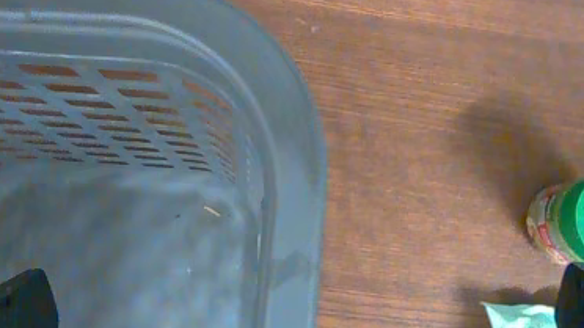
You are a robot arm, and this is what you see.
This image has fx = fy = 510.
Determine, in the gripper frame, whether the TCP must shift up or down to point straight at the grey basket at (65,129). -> down
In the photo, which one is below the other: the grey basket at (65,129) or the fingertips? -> The fingertips
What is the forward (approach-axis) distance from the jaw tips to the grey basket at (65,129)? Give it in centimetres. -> 21.2
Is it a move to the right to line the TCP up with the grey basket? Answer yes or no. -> No
